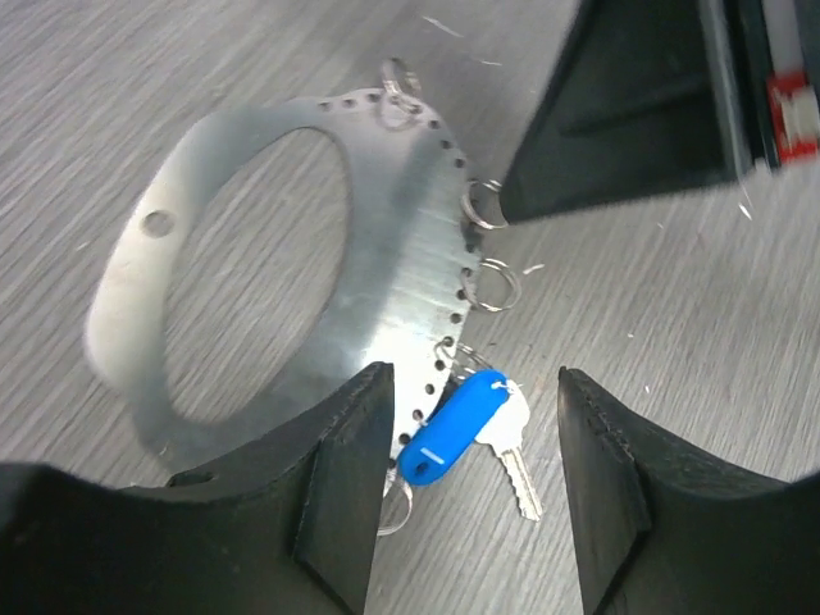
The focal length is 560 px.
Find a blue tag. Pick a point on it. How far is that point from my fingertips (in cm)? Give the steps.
Where the fingertips would meet: at (475, 377), depth ≈ 14.9 cm
Blue tag: at (441, 442), depth ≈ 18.9 cm
Forward = object depth - fingertip depth = 18.9 - 14.9 = 4.0 cm
Right of the fingertips ≈ -1.2 cm
Down from the fingertips ≈ 2.7 cm
Straight-line distance = √(forward² + right² + down²) = √(4.0² + (-1.2)² + 2.7²) = 5.0 cm
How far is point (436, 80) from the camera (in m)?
0.23
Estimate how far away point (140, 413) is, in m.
0.17
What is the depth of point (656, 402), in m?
0.23
